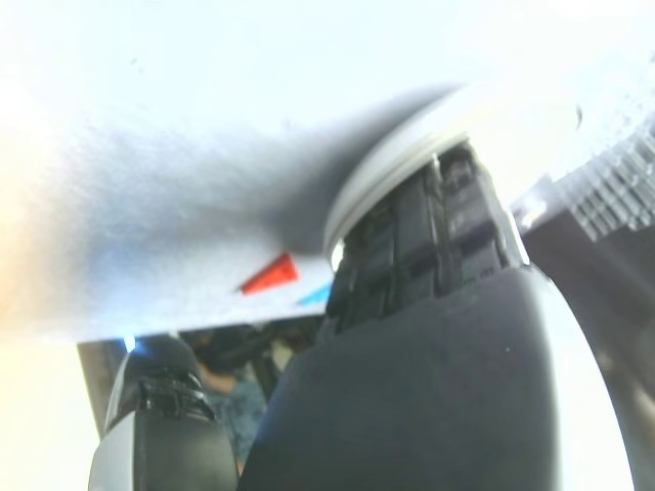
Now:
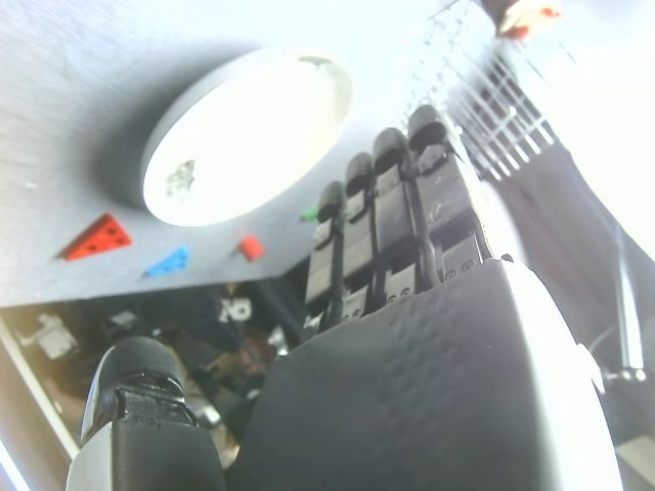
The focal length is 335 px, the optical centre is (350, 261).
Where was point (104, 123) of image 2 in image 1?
[307, 172]
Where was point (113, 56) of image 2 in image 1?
[333, 104]
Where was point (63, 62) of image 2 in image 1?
[288, 113]
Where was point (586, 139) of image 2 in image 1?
out of view
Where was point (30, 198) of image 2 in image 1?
[228, 242]
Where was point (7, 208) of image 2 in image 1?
[208, 250]
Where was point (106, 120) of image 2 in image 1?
[310, 169]
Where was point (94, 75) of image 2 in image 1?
[312, 124]
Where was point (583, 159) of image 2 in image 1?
out of view
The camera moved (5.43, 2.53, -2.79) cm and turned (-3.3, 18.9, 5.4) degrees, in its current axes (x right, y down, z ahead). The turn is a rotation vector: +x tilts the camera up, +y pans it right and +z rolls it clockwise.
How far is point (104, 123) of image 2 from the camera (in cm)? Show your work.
In image 1: (307, 172)
Lens distortion: small
With the camera's turn undone = (307, 172) rotated by (3.3, -18.9, -5.4) degrees = (172, 150)
Shift in x = 172 - 104 = 68 px
Pixels from centre = 172 - 350 = -178 px
Depth = (focal length × move right - pixels from centre × move ahead) / shift = (335 × 5.43 - (-178) × (-2.79)) / 68 = (1819.05 - 496.62) / 68 = 1322.43 / 68 = 19.4 cm
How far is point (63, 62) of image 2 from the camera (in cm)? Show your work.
In image 1: (288, 113)
Lens distortion: too large to triangulate
Depth by eye ≈ 14.7 cm
